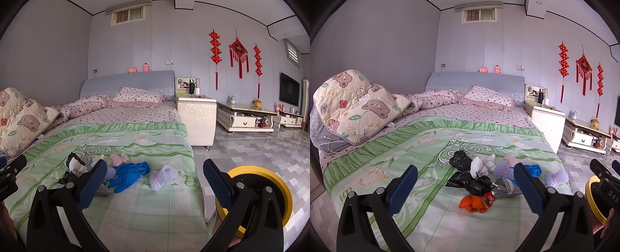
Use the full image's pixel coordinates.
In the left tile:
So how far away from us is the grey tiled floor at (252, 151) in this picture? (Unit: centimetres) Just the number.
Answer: 116.9
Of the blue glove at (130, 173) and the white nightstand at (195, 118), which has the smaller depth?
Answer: blue glove
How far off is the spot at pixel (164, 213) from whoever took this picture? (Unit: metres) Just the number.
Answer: 0.211
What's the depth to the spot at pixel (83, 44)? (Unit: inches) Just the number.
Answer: 76.1
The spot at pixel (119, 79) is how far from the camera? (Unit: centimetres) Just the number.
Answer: 211.8
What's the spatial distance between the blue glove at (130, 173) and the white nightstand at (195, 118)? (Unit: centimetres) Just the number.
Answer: 109.7
